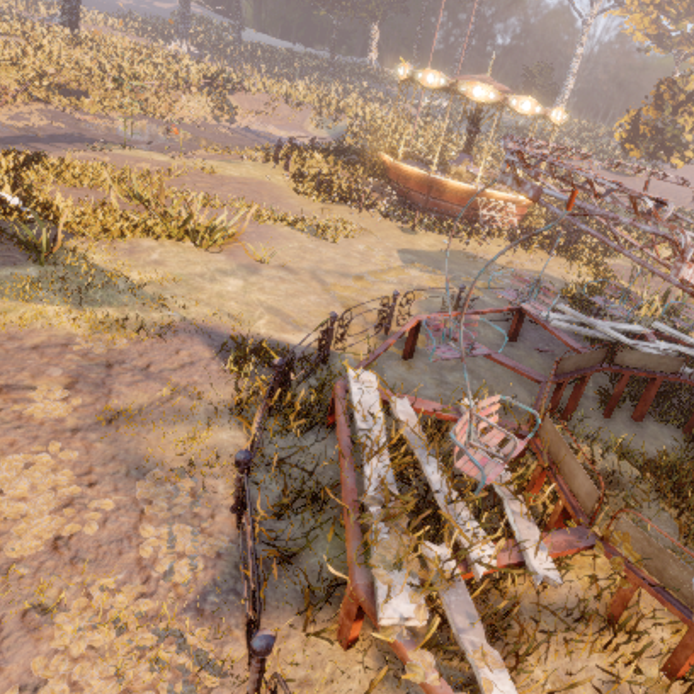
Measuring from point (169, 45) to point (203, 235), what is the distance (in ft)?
201

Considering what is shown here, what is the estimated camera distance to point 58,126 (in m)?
23.6

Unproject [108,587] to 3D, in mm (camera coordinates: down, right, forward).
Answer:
(2000, -1936, 4814)

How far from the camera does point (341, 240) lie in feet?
52.1

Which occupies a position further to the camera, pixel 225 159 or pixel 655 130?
pixel 655 130

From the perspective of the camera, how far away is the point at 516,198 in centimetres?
2265

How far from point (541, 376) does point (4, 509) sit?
705 cm

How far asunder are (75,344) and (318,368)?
11.2 feet

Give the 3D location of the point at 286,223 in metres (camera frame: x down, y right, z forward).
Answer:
(-3.49, -1.60, 15.92)

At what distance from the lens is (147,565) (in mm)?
5091

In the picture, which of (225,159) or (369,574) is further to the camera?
(225,159)

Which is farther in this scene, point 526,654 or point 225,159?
point 225,159

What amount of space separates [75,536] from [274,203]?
14528 mm

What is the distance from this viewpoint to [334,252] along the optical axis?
14869 millimetres

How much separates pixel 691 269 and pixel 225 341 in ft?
22.4

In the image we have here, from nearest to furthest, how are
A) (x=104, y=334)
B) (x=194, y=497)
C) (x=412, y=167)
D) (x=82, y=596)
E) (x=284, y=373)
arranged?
(x=82, y=596) → (x=194, y=497) → (x=284, y=373) → (x=104, y=334) → (x=412, y=167)

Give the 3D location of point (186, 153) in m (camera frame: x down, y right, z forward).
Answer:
(-7.89, -6.38, 23.67)

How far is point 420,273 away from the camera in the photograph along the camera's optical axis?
590 inches

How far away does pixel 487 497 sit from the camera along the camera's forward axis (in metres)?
6.66

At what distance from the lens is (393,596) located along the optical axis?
4.22 meters

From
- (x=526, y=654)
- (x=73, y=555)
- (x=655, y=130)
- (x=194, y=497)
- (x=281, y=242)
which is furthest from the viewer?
(x=655, y=130)

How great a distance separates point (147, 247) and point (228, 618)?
9.27 metres

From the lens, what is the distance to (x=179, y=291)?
10.5 meters
